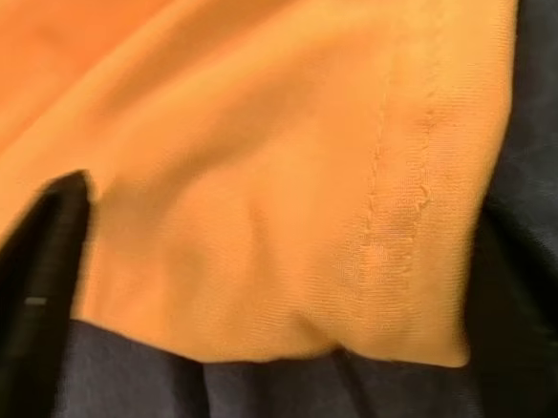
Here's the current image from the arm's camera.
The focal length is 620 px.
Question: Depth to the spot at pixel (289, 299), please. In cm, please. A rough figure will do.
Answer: The camera is 12cm from the spot at pixel (289, 299).

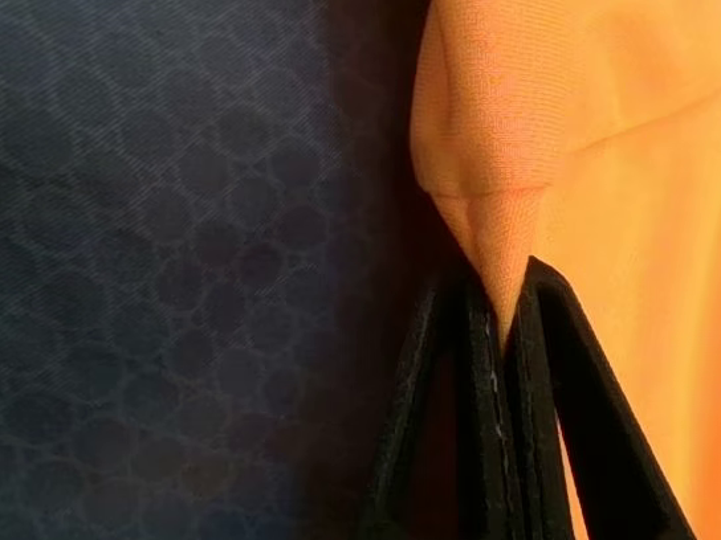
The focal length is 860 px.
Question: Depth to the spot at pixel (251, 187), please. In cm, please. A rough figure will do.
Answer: The camera is 11cm from the spot at pixel (251, 187).

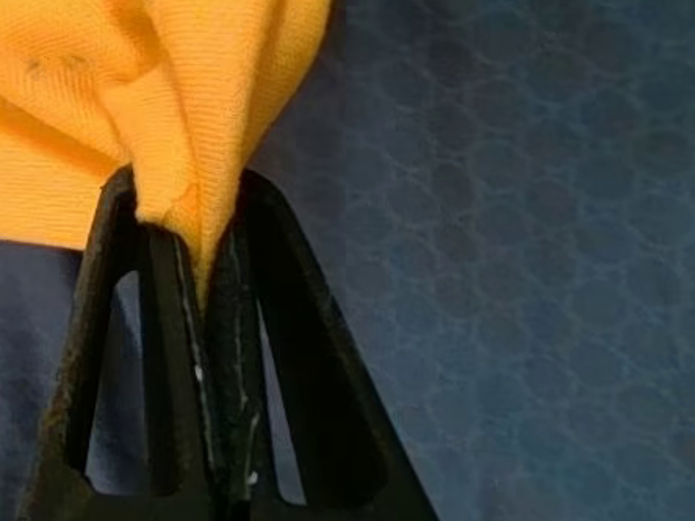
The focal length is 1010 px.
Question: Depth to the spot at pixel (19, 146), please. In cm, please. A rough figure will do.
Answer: The camera is 15cm from the spot at pixel (19, 146).

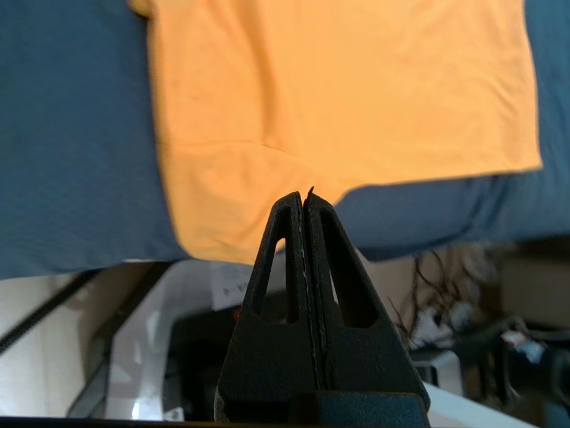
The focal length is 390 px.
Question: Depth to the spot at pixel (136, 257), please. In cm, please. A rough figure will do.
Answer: The camera is 34cm from the spot at pixel (136, 257).

